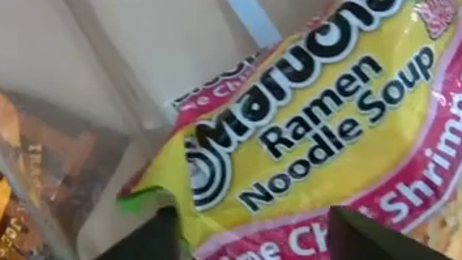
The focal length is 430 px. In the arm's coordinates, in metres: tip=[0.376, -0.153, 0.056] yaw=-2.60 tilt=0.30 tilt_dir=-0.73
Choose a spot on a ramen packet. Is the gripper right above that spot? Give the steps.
Ramen packet: at (356, 174)
Where the gripper would land: (264, 222)
Offset right in the image ≈ 0.025 m
Offset up in the image ≈ 0.014 m
Image right, in the arm's axes = (cos(yaw), sin(yaw)) = (cos(-2.60), sin(-2.60)) = (-0.857, -0.516)
Image up, in the arm's axes = (-sin(yaw), cos(yaw)) = (0.516, -0.857)
Move = offset right × image right + offset up × image up = 0.025 × (-0.857, -0.516) + 0.014 × (0.516, -0.857) = (-0.014, -0.025) m
New position = tip + move = (0.376, -0.153) + (-0.014, -0.025) = (0.362, -0.178) m
Length of the move = √((-0.014)² + (-0.025)²) = 0.029 m
Lined up (within 0.02 m)? 0.029 ≥ 0.02, so no
